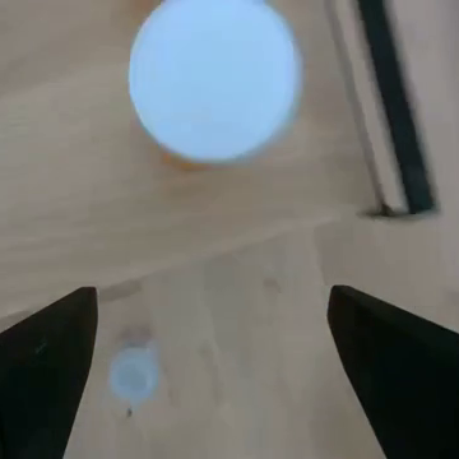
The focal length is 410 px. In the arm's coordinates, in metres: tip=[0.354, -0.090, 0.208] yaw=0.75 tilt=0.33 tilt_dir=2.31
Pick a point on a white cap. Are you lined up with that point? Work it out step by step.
White cap: at (214, 72)
Going straight down, the gripper lands at: (195, 269)
Offset right in the image ≈ -0.001 m
Offset up in the image ≈ 0.059 m
Image right, in the arm's axes = (cos(yaw), sin(yaw)) = (cos(0.75), sin(0.75)) = (0.732, 0.682)
Image up, in the arm's axes = (-sin(yaw), cos(yaw)) = (-0.682, 0.732)
Move = offset right × image right + offset up × image up = -0.001 × (0.732, 0.682) + 0.059 × (-0.682, 0.732) = (-0.041, 0.043) m
New position = tip + move = (0.354, -0.090) + (-0.041, 0.043) = (0.313, -0.047) m
Distance to move = √((-0.041)² + 0.043²) = 0.059 m
Lined up (within 0.02 m)? 0.059 ≥ 0.02, so no
